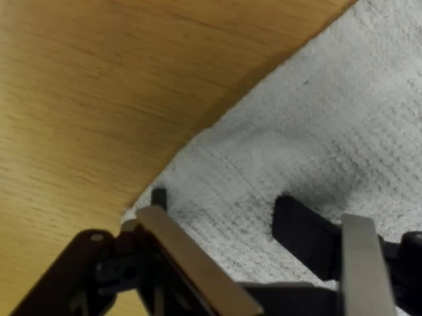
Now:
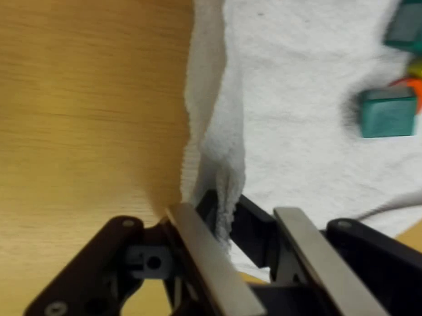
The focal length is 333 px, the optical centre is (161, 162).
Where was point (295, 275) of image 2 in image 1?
on the gripper
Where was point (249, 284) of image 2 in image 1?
on the gripper
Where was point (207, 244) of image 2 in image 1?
on the gripper
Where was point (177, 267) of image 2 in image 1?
on the gripper
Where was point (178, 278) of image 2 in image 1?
on the gripper
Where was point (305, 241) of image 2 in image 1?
on the gripper
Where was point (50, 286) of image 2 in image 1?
on the gripper
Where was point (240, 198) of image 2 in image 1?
on the gripper
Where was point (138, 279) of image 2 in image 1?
on the gripper
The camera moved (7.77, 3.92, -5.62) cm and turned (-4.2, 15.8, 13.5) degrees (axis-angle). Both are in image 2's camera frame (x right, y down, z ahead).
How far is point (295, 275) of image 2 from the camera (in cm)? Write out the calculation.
In image 1: it moves with the camera, so can't triangulate
Depth ≈ 9.9 cm
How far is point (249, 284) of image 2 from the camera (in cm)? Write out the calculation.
In image 1: it moves with the camera, so can't triangulate
Depth ≈ 8.5 cm
